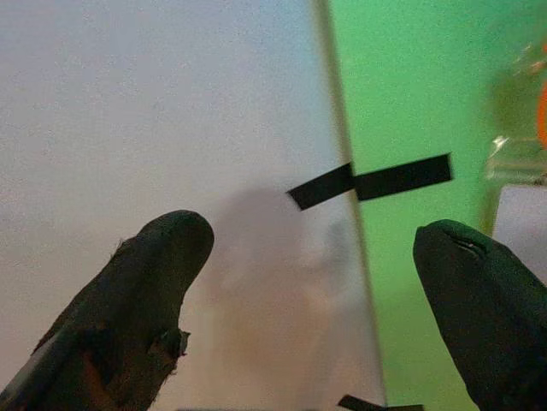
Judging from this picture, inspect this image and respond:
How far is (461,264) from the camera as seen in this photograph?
0.077 m

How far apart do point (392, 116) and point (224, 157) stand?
3.85 inches

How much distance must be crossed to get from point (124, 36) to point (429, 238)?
171 mm

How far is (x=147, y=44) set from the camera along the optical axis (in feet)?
0.578

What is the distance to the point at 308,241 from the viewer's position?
23.2cm

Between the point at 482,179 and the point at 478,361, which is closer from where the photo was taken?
the point at 478,361

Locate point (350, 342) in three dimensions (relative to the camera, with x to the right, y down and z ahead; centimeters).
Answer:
(5.8, 10.8, 27.2)

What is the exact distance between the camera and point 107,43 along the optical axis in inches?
6.90

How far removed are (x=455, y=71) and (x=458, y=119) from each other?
0.026 meters

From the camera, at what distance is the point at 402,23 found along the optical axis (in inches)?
6.67

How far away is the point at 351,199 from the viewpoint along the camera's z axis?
0.217 metres

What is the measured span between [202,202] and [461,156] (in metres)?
0.155

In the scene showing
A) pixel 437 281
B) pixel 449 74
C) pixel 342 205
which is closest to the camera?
pixel 437 281

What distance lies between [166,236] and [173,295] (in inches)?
0.54

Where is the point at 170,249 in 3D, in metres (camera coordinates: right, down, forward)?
(-0.024, 0.010, 0.080)

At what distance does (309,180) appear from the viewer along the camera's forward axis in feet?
0.694

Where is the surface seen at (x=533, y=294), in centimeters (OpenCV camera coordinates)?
(4.7, 1.6, 6.3)

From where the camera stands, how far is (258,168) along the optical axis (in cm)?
20.8

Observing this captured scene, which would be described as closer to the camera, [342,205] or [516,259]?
[516,259]

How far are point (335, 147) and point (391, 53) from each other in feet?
0.184

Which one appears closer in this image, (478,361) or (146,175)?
(478,361)

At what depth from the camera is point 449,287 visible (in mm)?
82

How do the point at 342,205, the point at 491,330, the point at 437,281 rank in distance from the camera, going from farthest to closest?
the point at 342,205 → the point at 437,281 → the point at 491,330
